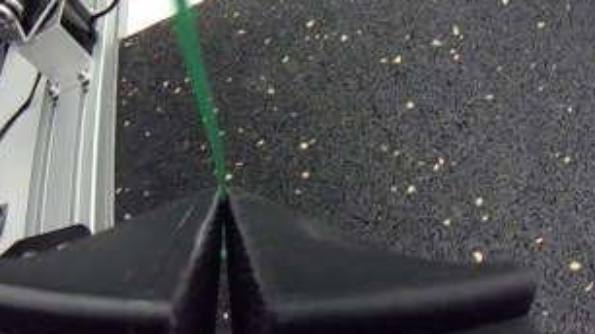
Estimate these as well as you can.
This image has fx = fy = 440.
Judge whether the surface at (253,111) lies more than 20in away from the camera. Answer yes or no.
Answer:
No.
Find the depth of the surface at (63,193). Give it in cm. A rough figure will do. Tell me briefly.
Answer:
The depth of the surface at (63,193) is 32cm.
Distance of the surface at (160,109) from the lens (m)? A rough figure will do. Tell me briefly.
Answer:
In camera coordinates, the surface at (160,109) has a depth of 0.36m.
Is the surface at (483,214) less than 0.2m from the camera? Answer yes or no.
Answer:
No.
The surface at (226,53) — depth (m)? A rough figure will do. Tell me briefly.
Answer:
The distance from the camera to the surface at (226,53) is 0.37m.
